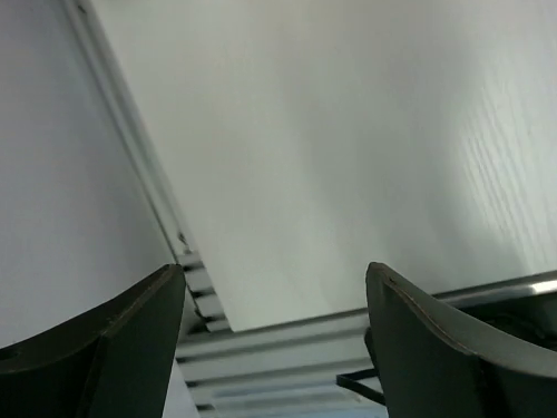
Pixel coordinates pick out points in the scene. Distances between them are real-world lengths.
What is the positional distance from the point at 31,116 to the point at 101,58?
0.084 m

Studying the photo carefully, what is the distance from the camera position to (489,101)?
29.4 centimetres

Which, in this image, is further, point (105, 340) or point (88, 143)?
point (88, 143)

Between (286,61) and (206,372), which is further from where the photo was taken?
(206,372)

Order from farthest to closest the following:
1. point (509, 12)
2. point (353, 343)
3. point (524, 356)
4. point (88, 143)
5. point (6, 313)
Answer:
point (88, 143) → point (353, 343) → point (6, 313) → point (509, 12) → point (524, 356)

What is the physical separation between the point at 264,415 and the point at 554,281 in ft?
0.958

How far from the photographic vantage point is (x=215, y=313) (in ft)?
1.465

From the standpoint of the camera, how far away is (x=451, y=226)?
325 mm

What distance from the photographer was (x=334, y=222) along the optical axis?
14.02 inches

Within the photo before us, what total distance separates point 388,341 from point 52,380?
86 millimetres

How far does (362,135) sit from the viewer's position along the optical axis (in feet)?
1.079

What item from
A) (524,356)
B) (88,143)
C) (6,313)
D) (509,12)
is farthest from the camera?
(88,143)

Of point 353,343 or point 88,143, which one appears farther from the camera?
point 88,143

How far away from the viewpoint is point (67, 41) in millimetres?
431

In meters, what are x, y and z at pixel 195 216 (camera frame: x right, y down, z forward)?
(-0.077, 0.007, 0.402)

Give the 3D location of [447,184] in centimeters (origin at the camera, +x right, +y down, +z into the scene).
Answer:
(12.2, -1.8, 31.8)

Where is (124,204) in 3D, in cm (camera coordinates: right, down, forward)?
(-16.1, -0.5, 45.0)

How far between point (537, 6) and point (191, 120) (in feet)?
0.858

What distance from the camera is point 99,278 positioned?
0.400m

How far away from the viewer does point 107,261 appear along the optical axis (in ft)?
1.353

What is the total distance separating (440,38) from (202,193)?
0.226 meters

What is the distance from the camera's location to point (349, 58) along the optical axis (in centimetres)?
31.7

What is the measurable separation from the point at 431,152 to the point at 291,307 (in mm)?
180
